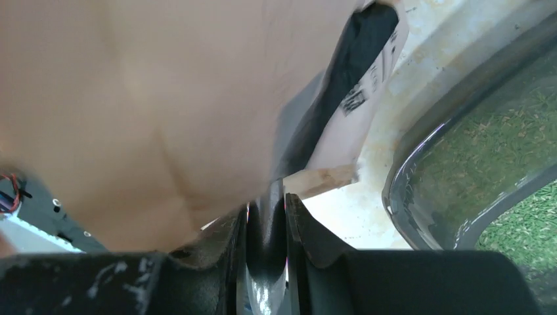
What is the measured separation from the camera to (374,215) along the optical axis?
0.969ft

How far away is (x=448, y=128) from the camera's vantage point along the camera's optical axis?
0.184 m

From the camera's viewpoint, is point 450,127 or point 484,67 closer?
point 450,127

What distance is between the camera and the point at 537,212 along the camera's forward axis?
267 millimetres

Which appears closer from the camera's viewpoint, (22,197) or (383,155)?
(383,155)

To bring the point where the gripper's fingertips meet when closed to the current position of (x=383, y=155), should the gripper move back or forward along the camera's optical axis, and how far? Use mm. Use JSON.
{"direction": "forward", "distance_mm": 116}

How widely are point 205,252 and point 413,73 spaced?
22.4cm

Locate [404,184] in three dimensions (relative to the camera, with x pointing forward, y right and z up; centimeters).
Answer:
(20.4, 9.0, -1.8)

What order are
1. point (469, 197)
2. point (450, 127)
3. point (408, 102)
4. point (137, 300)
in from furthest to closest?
point (408, 102) > point (450, 127) > point (469, 197) > point (137, 300)

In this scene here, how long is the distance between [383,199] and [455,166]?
0.061 metres

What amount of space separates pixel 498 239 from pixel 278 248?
29.1 cm

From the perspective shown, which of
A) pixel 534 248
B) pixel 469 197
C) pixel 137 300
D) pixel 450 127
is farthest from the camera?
pixel 534 248

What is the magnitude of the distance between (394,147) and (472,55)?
9.3 centimetres

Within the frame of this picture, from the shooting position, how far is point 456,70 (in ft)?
0.745

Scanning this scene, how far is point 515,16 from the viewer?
0.680 feet

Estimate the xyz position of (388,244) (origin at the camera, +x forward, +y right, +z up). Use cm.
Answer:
(31.1, 12.1, -9.3)

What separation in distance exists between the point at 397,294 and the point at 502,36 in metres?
0.265

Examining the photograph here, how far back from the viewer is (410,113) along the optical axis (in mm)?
246

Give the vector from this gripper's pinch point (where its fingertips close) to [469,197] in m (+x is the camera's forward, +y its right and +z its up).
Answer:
(0.010, 0.112, -0.001)

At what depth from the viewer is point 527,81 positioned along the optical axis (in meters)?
0.161

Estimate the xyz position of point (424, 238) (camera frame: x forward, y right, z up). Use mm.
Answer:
(199, 103, -56)

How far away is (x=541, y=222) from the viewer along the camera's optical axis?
27.2cm

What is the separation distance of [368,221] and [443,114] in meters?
0.148

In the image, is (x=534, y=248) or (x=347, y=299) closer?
(x=347, y=299)

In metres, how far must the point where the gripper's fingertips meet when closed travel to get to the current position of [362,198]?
0.165

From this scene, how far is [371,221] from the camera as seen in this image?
0.299 m

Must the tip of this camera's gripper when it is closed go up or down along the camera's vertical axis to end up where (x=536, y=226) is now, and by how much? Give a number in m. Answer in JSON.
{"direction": "down", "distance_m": 0.045}
